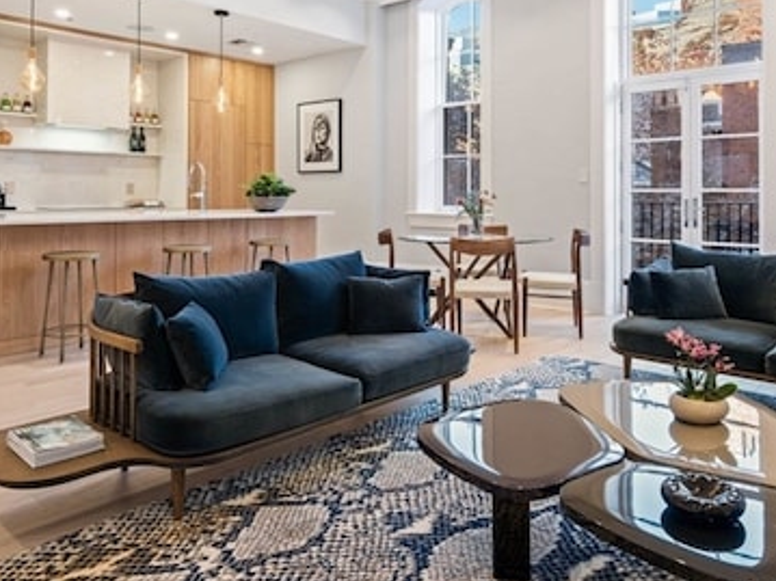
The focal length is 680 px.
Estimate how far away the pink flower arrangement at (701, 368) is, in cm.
257.6
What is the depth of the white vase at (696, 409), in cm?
252.7
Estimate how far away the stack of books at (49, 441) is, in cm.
245.9
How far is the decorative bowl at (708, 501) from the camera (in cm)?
180.2
